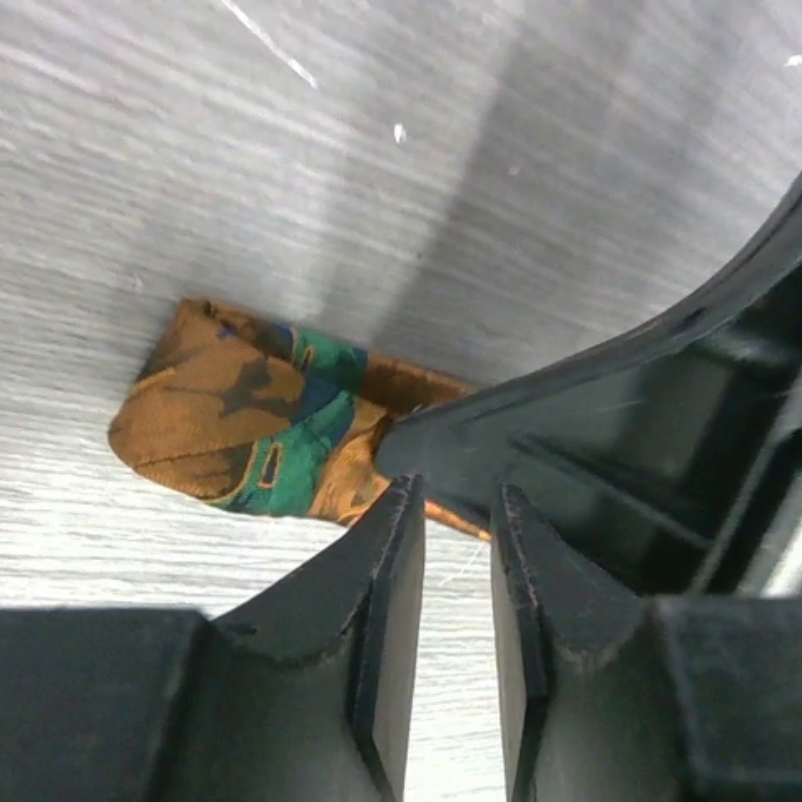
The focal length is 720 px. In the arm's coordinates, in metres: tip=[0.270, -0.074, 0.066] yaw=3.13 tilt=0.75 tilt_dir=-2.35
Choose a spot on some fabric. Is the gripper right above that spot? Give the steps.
Fabric: at (261, 408)
Where the gripper would land: (404, 455)
Offset right in the picture ≈ -0.030 m
Offset up in the picture ≈ 0.017 m
Picture right, in the arm's axes = (cos(yaw), sin(yaw)) = (cos(3.13), sin(3.13)) = (-1.000, 0.012)
Picture up, in the arm's axes = (-sin(yaw), cos(yaw)) = (-0.012, -1.000)
Move = offset right × picture right + offset up × picture up = -0.030 × (-1.000, 0.012) + 0.017 × (-0.012, -1.000) = (0.030, -0.017) m
New position = tip + move = (0.270, -0.074) + (0.030, -0.017) = (0.300, -0.091) m
Length of the move = √(0.030² + (-0.017)²) = 0.034 m
Lined up (within 0.02 m)? 0.034 ≥ 0.02, so no
